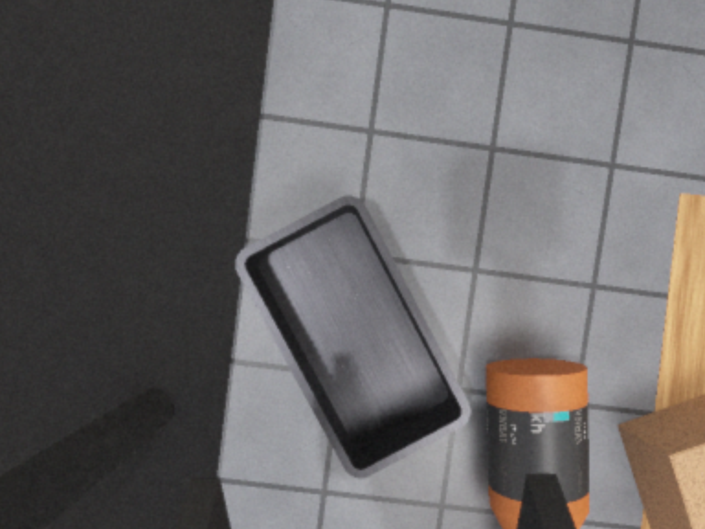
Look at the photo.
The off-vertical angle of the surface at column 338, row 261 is 90 degrees.
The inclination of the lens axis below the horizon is 89 degrees.
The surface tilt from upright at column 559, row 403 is 83 degrees.
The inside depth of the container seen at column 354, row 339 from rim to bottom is 0.03 meters.
